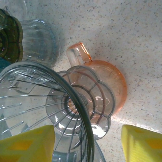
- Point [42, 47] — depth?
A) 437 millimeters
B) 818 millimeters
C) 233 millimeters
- C) 233 millimeters
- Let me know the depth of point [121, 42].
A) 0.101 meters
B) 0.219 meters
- B) 0.219 meters
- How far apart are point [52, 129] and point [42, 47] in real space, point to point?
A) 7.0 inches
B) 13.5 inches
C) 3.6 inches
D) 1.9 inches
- A) 7.0 inches
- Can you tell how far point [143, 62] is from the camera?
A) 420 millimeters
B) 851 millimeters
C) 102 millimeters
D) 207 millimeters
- D) 207 millimeters
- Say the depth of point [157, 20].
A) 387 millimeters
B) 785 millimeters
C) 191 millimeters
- C) 191 millimeters
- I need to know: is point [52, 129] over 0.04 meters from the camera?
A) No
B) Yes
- B) Yes
